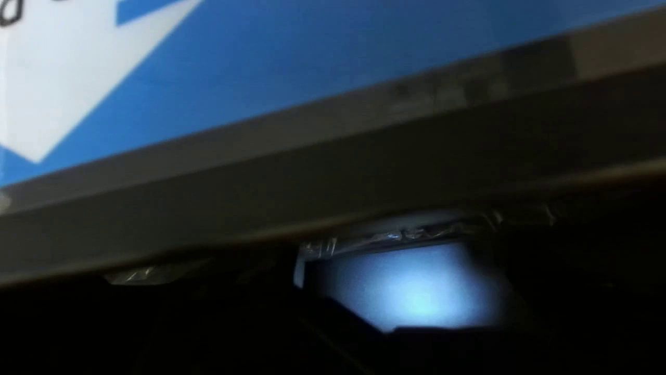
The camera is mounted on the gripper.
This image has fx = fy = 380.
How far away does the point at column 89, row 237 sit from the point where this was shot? Approximately 0.084 meters.
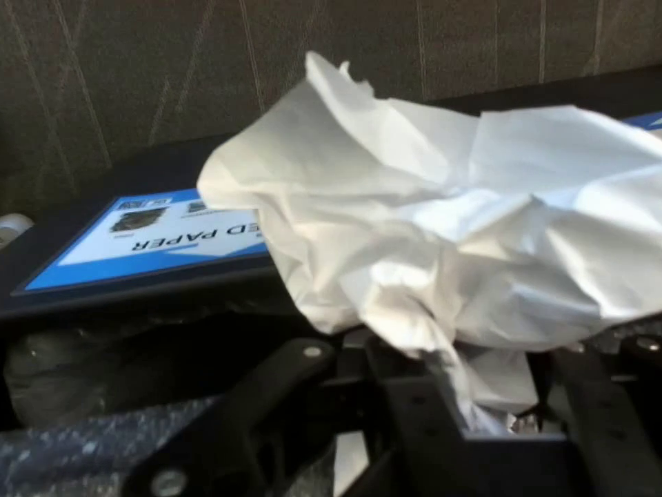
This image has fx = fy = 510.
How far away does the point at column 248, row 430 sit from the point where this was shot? Approximately 0.093 meters.
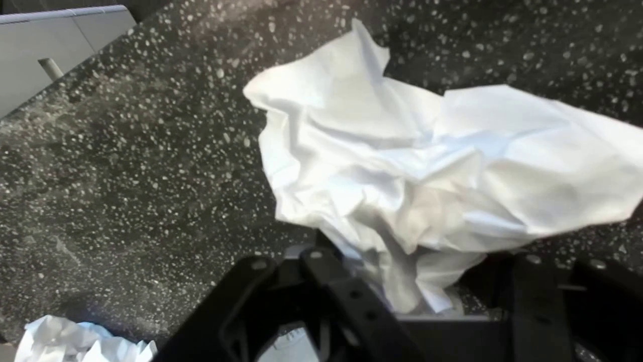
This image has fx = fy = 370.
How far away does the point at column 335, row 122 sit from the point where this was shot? Approximately 0.134 meters.
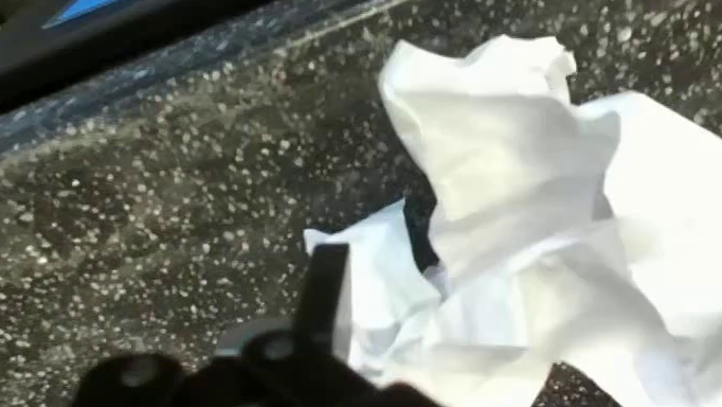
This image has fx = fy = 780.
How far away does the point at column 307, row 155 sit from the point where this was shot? Approximately 0.216 meters.
